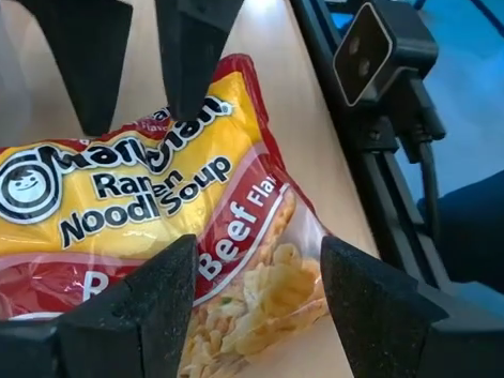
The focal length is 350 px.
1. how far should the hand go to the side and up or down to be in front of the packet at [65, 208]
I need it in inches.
left: 2.2 inches and up: 0.6 inches
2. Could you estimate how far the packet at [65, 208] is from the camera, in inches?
4.0 inches
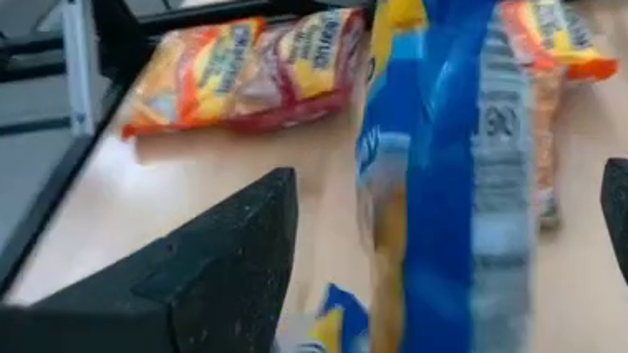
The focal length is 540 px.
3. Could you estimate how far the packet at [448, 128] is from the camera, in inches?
3.7 inches
